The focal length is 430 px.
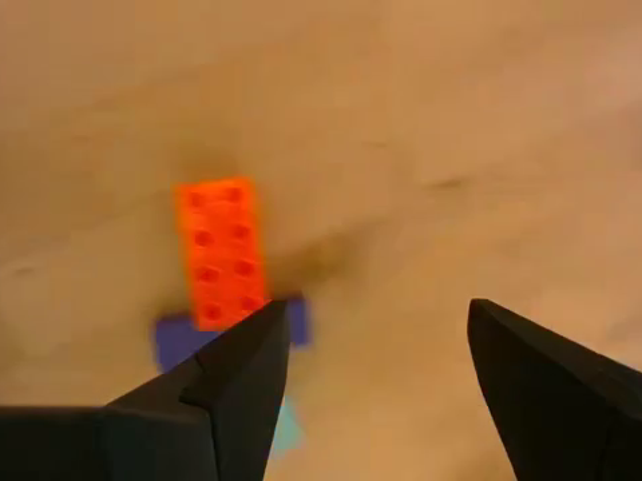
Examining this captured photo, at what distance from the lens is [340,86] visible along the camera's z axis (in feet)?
0.729

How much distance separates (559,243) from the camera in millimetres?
303

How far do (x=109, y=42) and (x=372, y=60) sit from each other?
0.405ft

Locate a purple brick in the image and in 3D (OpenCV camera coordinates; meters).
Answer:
[183, 342], at (-0.068, 0.050, 0.214)

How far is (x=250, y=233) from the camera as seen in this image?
0.638 feet

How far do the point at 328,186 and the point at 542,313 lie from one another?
0.199m

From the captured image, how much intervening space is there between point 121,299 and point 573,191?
0.958 ft

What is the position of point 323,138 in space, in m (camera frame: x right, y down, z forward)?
(0.001, -0.053, 0.227)

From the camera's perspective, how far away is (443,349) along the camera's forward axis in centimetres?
29.3

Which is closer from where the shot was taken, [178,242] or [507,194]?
[178,242]

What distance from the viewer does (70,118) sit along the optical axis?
18.7 centimetres

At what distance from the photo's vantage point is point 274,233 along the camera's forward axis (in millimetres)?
232

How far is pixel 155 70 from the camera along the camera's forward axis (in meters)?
0.193

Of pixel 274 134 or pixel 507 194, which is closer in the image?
pixel 274 134

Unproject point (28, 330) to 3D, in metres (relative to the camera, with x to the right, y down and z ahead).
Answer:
(-0.137, 0.042, 0.204)

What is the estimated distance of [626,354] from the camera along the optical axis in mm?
361

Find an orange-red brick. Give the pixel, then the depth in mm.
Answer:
(218,253), 193 mm

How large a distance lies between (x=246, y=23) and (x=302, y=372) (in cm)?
19.1

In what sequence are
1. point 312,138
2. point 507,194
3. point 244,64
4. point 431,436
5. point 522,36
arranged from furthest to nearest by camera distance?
point 431,436 → point 507,194 → point 522,36 → point 312,138 → point 244,64
